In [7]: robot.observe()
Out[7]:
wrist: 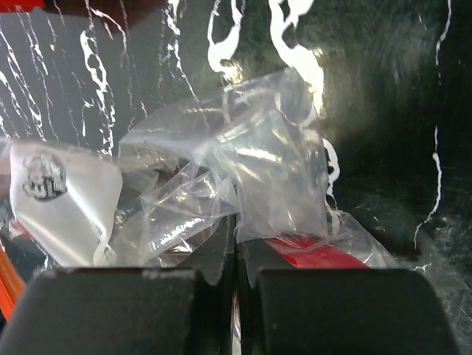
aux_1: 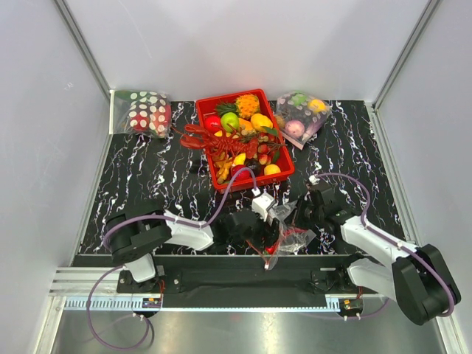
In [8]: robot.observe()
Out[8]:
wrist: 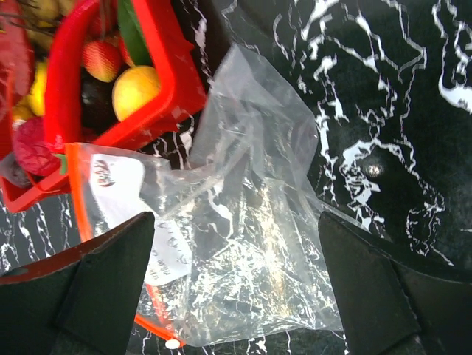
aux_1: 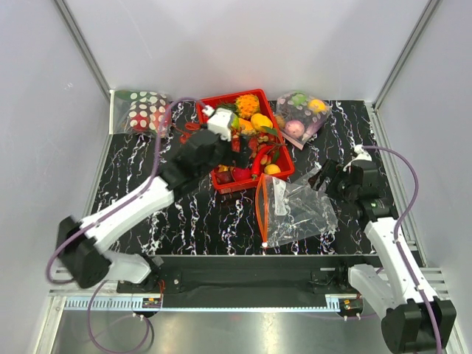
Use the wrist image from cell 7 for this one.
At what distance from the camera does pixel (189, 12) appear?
15.2 centimetres
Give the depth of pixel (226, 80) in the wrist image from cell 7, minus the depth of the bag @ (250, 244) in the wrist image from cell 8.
-12.3 centimetres
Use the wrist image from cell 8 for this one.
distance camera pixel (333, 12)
23.8 centimetres
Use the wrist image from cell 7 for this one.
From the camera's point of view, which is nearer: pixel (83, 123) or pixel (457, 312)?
pixel (457, 312)
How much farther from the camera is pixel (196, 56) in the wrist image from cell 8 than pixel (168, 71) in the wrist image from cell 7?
12.5 centimetres
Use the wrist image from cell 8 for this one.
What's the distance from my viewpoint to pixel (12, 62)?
26.8 centimetres
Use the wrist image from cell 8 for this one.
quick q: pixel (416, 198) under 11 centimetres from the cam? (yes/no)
no
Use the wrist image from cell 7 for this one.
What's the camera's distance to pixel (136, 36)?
18.2 centimetres
